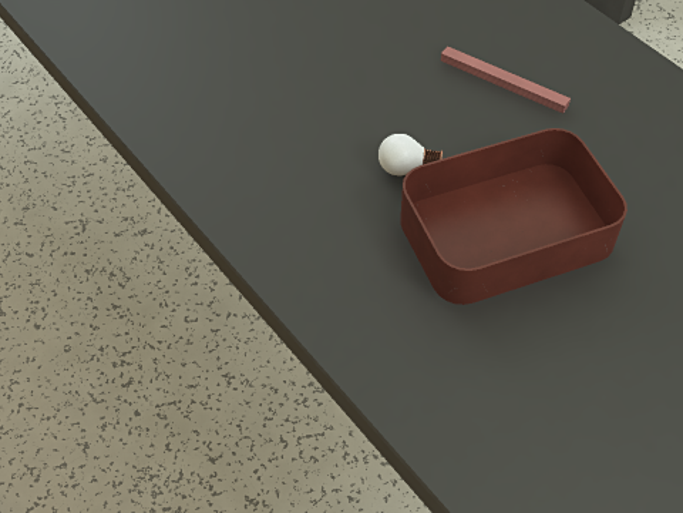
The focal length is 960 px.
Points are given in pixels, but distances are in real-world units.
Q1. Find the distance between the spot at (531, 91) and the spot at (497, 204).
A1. 5.8 inches

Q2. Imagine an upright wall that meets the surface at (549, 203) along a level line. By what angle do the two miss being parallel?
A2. 90 deg

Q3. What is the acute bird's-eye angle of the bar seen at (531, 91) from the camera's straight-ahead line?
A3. 56 deg

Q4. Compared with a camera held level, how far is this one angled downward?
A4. 53 deg

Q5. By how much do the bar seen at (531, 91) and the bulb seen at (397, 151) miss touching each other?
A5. 5.1 inches

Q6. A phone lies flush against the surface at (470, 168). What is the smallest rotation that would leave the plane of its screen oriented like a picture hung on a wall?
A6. 0 deg

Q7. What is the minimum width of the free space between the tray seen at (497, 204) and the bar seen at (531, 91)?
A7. 2.8 inches

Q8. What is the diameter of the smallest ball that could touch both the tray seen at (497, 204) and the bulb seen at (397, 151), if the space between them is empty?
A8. 0.7 inches

